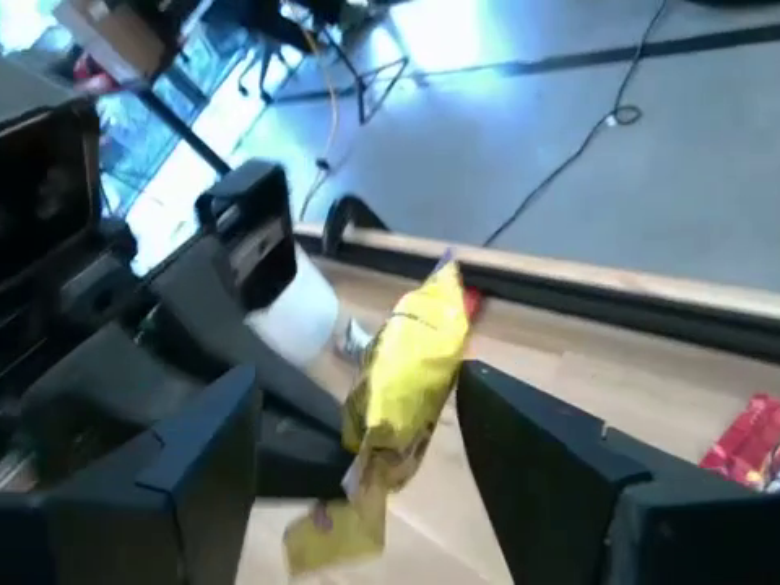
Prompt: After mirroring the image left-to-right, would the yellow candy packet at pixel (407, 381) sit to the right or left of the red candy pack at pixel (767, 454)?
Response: Right.

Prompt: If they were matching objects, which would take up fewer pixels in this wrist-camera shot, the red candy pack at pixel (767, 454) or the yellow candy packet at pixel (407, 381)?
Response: The red candy pack.

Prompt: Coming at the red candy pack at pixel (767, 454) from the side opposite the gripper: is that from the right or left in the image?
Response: Right.

